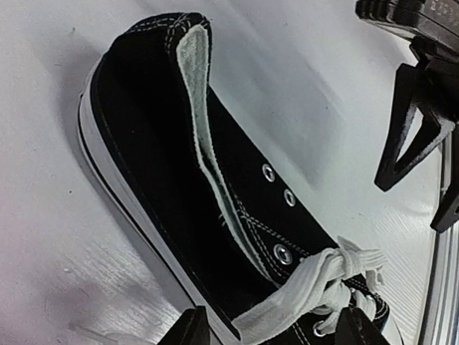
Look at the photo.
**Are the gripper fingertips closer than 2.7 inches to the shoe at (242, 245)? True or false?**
true

